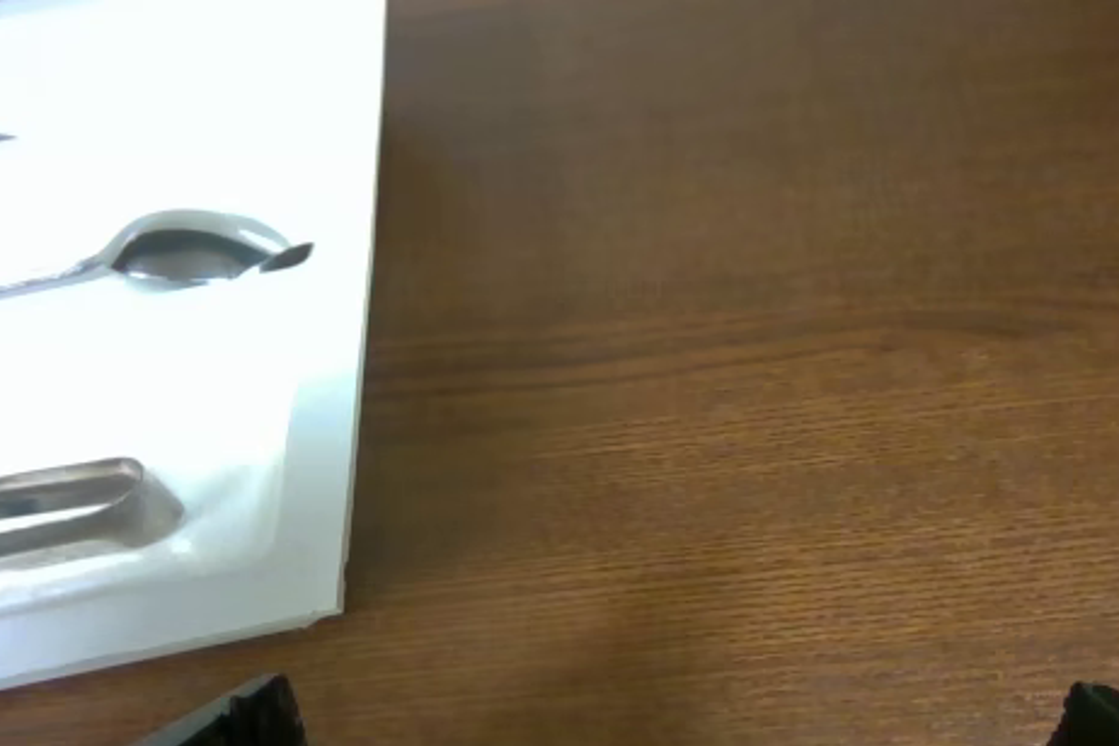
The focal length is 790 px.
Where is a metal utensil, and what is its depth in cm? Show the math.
Location: (100, 497)
Edges: (36, 471), (46, 545)
Apparent span = √((46 − 36)² + (545 − 471)²) = 75 px
Real span ≈ 2.2 cm
Depth = focal length × real span / apparent span = 790 × 2.2 / 75 = 23.2 cm
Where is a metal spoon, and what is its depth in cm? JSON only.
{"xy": [182, 250], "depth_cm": 29.4}
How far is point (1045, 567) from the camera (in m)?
0.212
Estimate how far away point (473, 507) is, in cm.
23.8
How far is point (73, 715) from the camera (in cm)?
21.0
